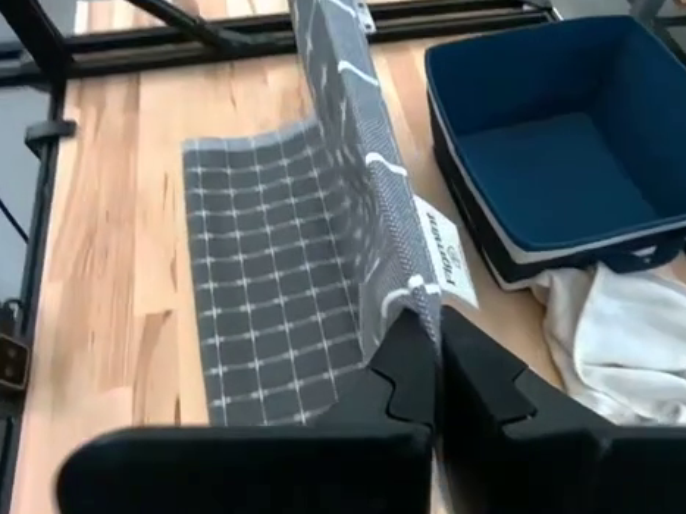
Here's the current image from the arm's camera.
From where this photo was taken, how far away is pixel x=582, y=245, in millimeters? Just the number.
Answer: 401
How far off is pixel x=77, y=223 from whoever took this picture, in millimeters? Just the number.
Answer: 578
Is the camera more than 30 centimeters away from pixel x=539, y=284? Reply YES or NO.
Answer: YES.
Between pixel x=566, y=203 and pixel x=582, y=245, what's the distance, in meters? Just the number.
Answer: 0.189
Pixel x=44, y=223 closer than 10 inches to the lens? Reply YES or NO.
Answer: NO.
